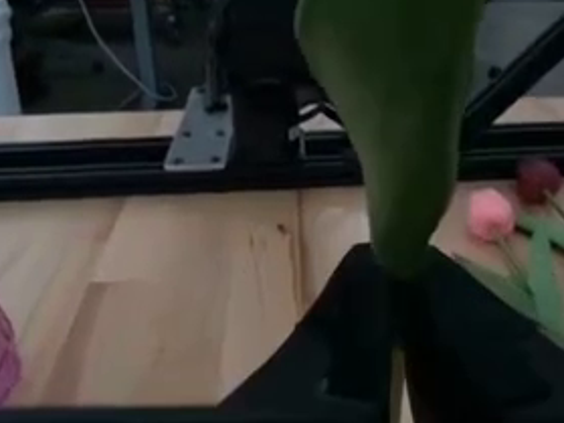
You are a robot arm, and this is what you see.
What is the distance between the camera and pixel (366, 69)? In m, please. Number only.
0.080
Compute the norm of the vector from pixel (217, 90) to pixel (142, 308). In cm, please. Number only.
19.8
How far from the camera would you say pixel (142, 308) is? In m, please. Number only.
0.425
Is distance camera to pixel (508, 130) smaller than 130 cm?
yes
